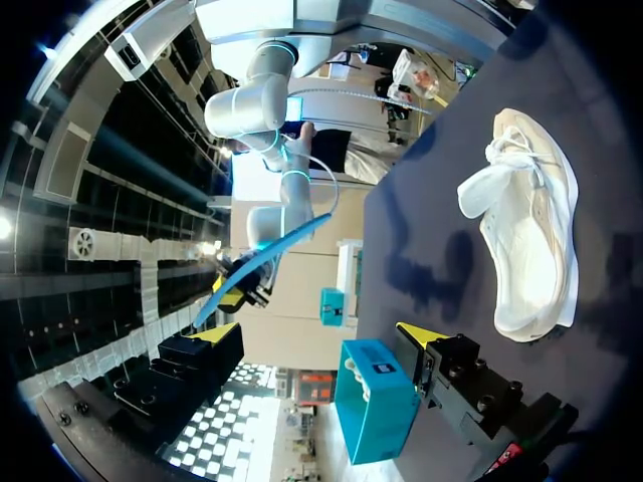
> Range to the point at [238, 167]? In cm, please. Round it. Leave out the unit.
192
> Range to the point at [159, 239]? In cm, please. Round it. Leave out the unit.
383
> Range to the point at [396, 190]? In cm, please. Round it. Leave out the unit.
68
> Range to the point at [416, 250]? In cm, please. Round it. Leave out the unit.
53
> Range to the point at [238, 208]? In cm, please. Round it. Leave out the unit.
218
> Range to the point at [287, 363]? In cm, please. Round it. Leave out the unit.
248
